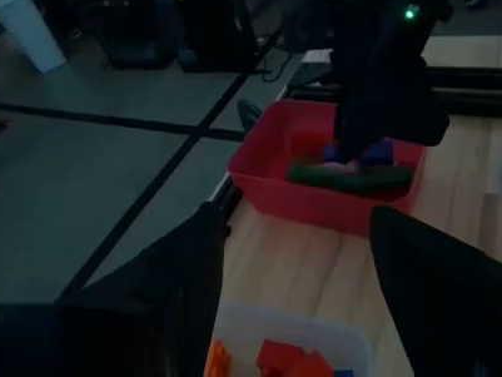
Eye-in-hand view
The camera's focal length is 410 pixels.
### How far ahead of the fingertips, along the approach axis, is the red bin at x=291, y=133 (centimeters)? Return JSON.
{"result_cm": 38.3}

